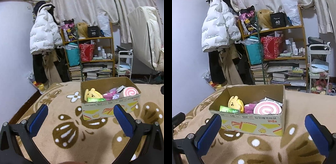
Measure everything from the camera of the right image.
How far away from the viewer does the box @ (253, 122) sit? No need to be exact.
11 in

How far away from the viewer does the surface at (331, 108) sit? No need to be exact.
12 in

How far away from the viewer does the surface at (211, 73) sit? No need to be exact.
48 in

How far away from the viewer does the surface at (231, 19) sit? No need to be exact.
37 in

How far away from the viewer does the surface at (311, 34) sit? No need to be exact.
37 in

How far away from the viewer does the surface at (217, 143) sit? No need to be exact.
12 in

